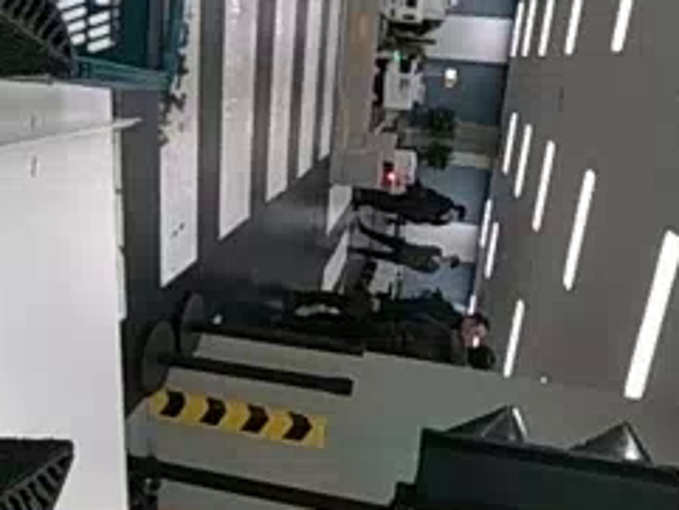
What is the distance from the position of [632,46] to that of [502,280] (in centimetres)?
553.3

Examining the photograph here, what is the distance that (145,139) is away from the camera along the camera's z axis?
2.334 metres

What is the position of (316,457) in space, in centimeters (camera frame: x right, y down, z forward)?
(-10.2, 88.6, 266.1)

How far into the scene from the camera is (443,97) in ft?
44.533

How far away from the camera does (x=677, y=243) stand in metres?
3.983

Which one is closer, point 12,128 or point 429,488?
point 12,128

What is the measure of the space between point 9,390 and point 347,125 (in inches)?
259.01

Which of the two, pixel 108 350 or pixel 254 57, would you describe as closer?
pixel 108 350

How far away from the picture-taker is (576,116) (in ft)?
23.978

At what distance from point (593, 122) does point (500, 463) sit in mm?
5586

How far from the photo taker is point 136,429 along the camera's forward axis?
2.589 meters

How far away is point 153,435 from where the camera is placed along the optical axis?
275.3cm

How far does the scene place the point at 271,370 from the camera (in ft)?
8.393

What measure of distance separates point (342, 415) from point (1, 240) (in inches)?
92.69

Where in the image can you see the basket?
(133, 69)

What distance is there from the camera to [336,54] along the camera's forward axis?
20.071 ft

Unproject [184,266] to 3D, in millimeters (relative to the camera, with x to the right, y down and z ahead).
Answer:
(-748, 54, 2904)
